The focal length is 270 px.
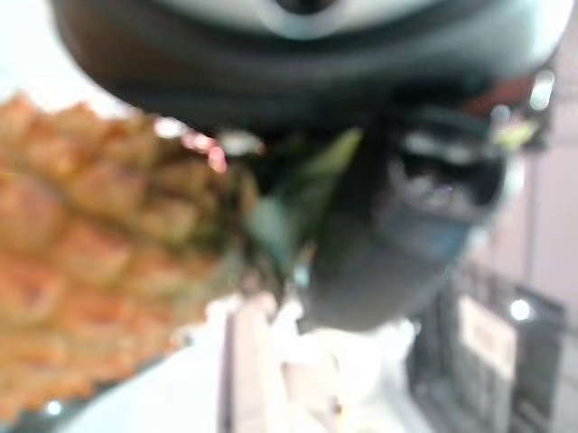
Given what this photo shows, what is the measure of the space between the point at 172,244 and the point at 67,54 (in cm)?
5.5

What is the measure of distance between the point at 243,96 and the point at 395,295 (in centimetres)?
5.8

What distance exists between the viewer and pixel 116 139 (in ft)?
0.282

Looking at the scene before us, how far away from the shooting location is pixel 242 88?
6.1cm

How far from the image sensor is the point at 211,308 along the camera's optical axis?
0.091m

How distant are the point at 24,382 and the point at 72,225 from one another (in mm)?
51

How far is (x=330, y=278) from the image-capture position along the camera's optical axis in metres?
0.068

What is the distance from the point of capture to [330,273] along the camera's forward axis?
6.8cm

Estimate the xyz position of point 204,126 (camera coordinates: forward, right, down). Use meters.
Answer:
(0.070, -0.025, -0.026)

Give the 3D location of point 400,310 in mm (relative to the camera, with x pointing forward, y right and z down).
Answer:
(68, 24, 21)

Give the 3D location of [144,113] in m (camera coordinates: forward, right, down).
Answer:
(0.065, -0.038, -0.027)

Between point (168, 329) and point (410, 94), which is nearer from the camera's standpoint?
point (410, 94)

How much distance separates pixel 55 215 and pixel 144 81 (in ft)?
0.183

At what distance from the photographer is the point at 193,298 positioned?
0.296 feet

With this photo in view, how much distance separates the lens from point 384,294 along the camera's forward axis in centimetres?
6.4

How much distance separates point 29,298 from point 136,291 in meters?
0.027

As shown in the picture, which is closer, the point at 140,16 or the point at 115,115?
the point at 140,16

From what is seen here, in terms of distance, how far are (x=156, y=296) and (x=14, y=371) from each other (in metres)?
0.046

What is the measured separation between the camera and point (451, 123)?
0.050 meters

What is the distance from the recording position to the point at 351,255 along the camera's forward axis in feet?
0.200

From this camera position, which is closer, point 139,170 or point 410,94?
point 410,94
